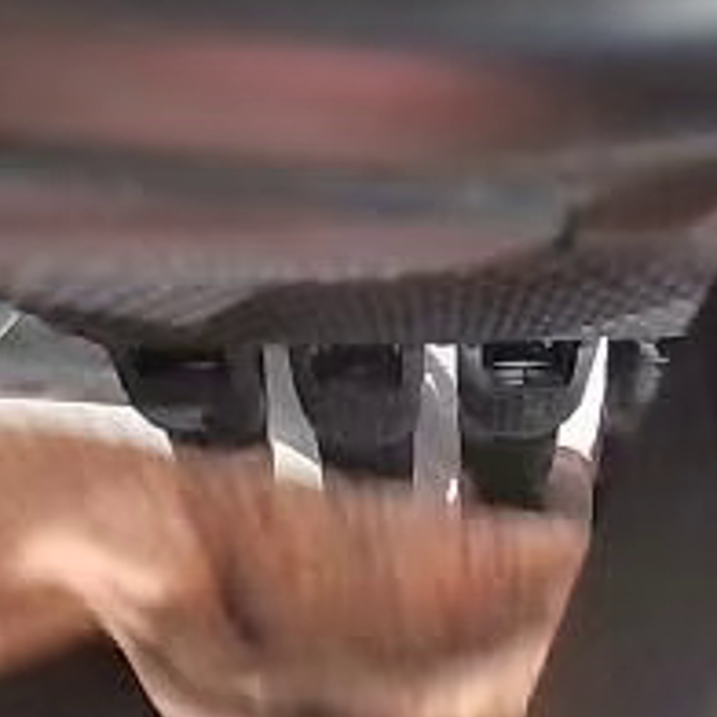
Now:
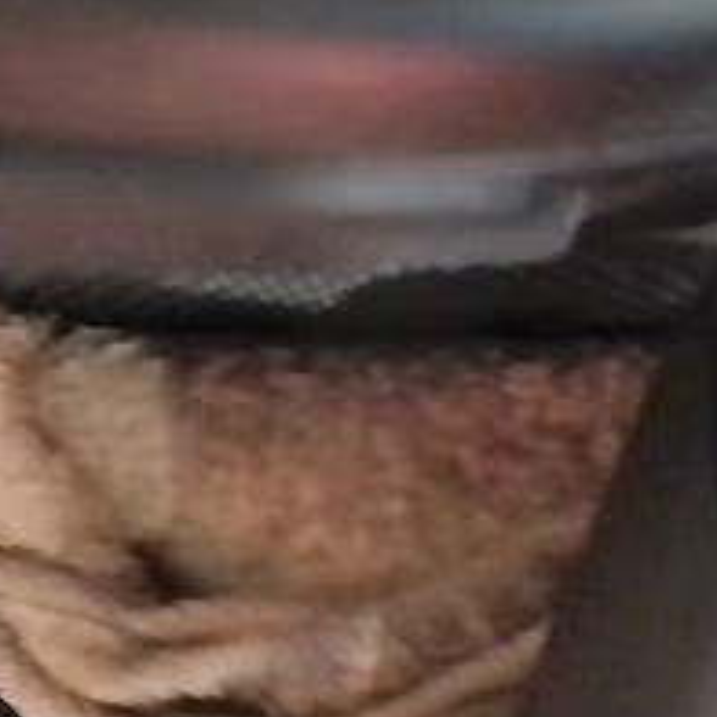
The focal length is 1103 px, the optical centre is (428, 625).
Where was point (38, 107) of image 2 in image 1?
on the gripper
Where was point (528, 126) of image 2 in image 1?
on the gripper
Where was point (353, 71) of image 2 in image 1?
on the gripper
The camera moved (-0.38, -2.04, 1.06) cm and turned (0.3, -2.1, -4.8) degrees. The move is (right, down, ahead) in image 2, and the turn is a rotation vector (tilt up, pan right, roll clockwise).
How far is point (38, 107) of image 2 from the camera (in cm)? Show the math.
In image 1: it moves with the camera, so can't triangulate
Estimated depth ≈ 5.3 cm
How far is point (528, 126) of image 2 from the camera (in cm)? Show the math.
In image 1: it moves with the camera, so can't triangulate
Estimated depth ≈ 5.4 cm
